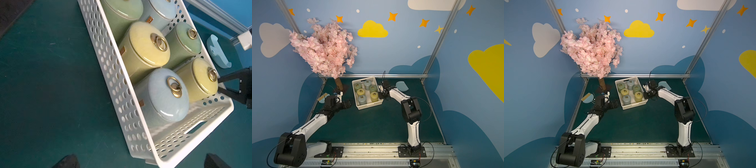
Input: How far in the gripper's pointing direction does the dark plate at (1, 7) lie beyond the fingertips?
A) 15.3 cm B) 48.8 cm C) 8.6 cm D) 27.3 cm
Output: A
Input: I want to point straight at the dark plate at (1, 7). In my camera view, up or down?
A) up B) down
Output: A
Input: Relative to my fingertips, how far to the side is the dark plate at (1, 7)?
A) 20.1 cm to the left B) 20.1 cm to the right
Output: A
